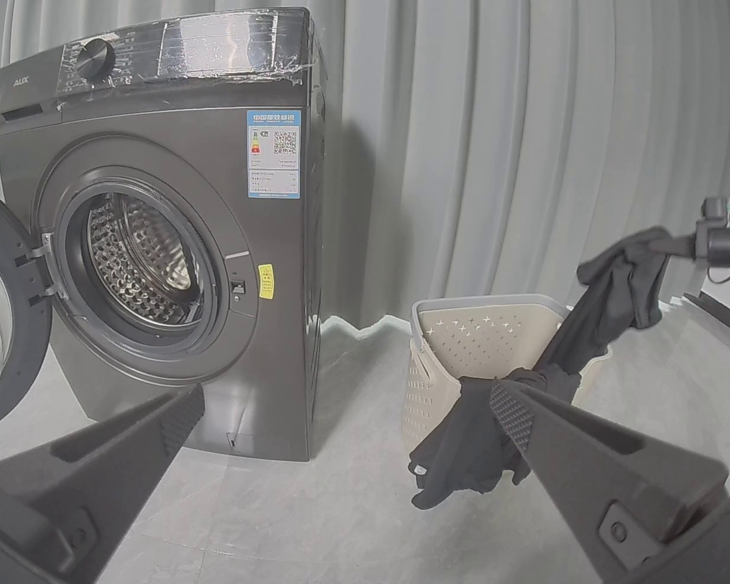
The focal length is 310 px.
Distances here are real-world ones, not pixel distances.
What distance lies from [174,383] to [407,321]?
33.74 inches

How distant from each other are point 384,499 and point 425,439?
214 mm

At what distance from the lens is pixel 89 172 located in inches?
12.99

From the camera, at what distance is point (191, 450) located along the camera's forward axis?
0.64 m

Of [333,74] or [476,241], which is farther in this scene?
[476,241]

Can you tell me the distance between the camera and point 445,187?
0.91 metres

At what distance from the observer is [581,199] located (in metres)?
0.98

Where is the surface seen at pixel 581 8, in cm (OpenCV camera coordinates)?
(81.1, -94.6, 66.0)

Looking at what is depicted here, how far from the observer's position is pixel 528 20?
655 millimetres

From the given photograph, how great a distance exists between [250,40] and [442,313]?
0.62 meters

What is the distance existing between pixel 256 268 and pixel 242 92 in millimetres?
234

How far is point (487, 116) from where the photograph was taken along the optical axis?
83.3cm

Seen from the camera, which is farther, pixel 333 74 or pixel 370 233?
pixel 370 233

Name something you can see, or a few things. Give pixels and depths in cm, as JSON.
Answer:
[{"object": "garment", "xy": [535, 377], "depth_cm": 48.1}, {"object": "drum", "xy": [130, 253], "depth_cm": 54.2}, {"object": "basket", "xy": [469, 342], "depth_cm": 74.4}]

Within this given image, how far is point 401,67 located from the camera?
2.418 feet

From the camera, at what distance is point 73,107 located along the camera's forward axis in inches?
10.51

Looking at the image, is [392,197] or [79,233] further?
[392,197]

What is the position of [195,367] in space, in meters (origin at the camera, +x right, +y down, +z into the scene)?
(-0.299, 0.145, 0.507)
